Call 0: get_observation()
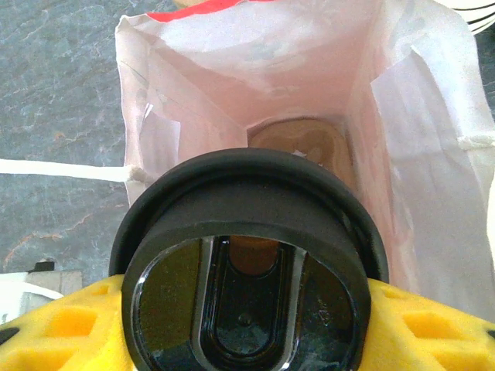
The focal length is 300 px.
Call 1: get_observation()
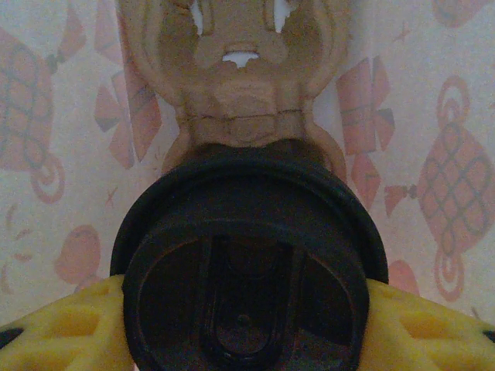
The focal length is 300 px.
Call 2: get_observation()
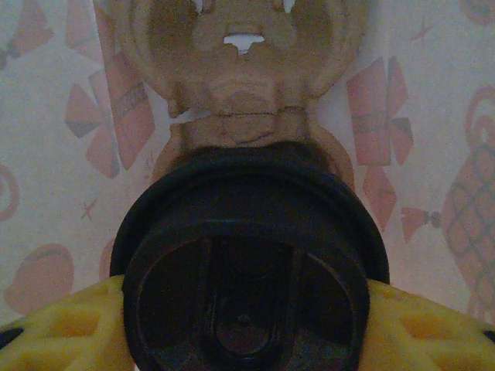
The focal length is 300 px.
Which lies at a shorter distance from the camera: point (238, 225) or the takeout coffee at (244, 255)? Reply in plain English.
Point (238, 225) is closer to the camera.
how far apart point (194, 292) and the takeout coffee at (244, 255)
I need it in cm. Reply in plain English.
About 1.6 centimetres.
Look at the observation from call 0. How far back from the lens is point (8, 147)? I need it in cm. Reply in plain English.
I'd estimate 47.3 centimetres.
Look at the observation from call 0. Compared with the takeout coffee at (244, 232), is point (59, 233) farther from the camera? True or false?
True.
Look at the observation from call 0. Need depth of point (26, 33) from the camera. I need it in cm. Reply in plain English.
Looks like 47.3 centimetres.
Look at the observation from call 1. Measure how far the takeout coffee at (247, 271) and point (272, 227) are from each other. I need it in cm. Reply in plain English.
2.6 centimetres or so.
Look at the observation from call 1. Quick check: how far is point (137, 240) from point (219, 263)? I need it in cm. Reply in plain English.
2.4 centimetres
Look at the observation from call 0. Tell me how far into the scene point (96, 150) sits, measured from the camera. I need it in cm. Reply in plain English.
Roughly 43.4 centimetres.
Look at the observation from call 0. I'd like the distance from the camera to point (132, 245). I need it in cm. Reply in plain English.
It's roughly 9.3 centimetres from the lens.
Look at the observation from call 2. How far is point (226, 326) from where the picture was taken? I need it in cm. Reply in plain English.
Looks like 8.4 centimetres.
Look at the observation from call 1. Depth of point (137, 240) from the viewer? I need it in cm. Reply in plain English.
Point (137, 240) sits about 8.5 centimetres away.
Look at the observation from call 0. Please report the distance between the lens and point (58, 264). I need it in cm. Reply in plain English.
It's roughly 44.1 centimetres from the lens.
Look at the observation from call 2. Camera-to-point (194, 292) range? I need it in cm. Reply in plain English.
The camera is 8.1 centimetres from point (194, 292).
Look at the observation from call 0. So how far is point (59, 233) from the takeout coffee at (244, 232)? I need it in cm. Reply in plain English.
Close to 47.1 centimetres.
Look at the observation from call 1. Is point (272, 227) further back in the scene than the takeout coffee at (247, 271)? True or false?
False.
